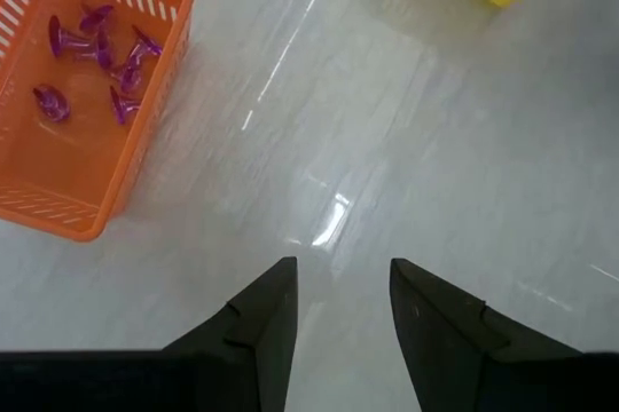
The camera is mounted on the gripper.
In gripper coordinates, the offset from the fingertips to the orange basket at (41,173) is one hundred sixty-nine millimetres left, two millimetres up and one hundred fourteen millimetres forward.
